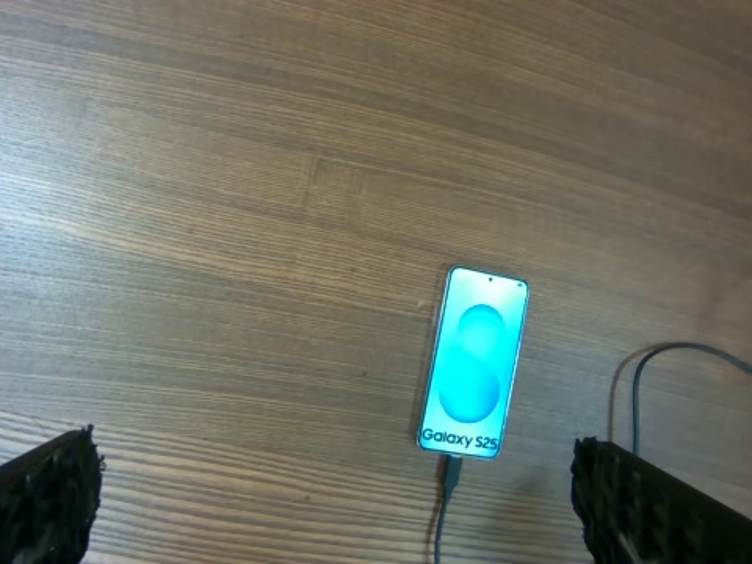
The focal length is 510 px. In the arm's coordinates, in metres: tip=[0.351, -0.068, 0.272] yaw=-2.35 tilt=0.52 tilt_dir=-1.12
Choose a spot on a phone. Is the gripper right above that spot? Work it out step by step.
Phone: at (473, 364)
Going straight down, the gripper lands at: (270, 341)
Error right in the image ≈ 0.159 m
Error up in the image ≈ -0.019 m
Image right, in the arm's axes = (cos(yaw), sin(yaw)) = (cos(-2.35), sin(-2.35)) = (-0.703, -0.711)
Image up, in the arm's axes = (-sin(yaw), cos(yaw)) = (0.711, -0.703)
Move = error right × image right + error up × image up = 0.159 × (-0.703, -0.711) + (-0.019) × (0.711, -0.703) = (-0.125, -0.100) m
New position = tip + move = (0.351, -0.068) + (-0.125, -0.100) = (0.226, -0.168) m
Distance to move = √((-0.125)² + (-0.100)²) = 0.160 m
Lined up (within 0.02 m)? 0.160 ≥ 0.02, so no
